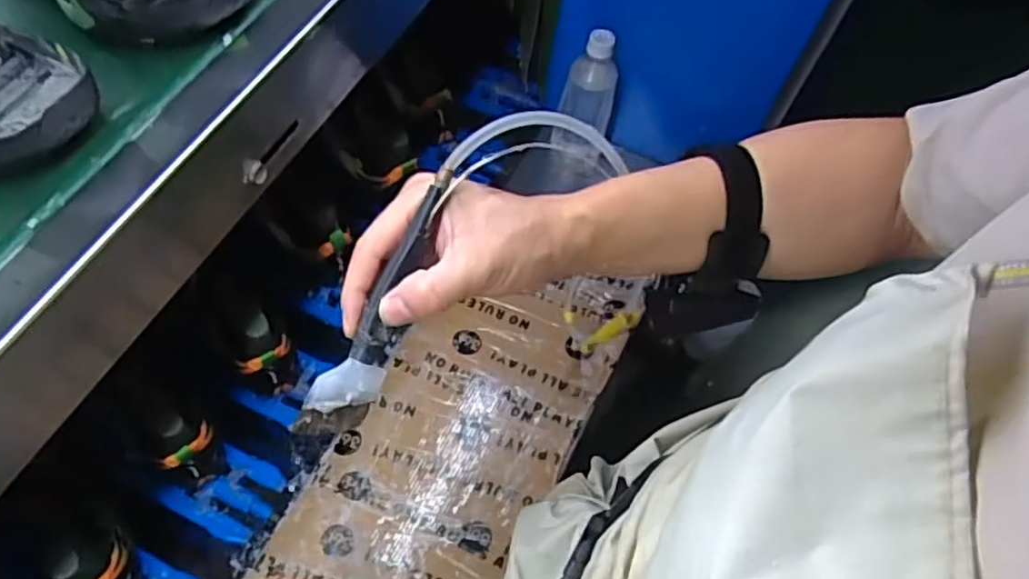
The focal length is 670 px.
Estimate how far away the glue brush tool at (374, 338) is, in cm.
36.2
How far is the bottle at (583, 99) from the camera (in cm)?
87.7
